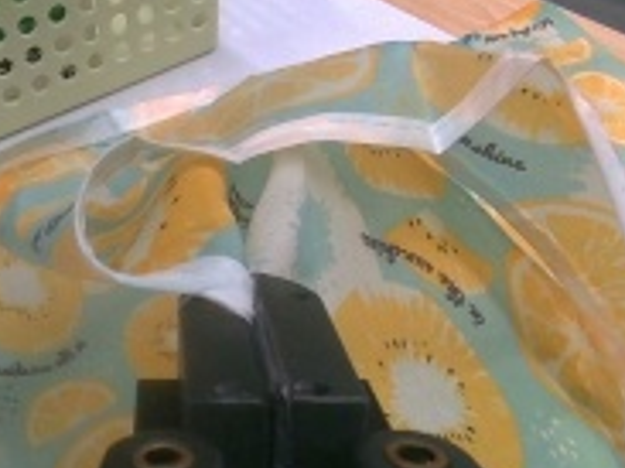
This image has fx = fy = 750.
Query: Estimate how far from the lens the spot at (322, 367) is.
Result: 86mm
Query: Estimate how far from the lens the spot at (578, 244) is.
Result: 188mm
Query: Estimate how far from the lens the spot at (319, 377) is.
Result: 83mm
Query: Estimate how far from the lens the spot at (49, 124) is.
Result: 353mm
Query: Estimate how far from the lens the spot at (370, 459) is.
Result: 73mm
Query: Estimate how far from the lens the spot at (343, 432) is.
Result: 79mm
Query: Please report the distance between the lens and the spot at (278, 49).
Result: 410mm
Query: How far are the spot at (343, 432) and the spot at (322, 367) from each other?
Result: 9mm
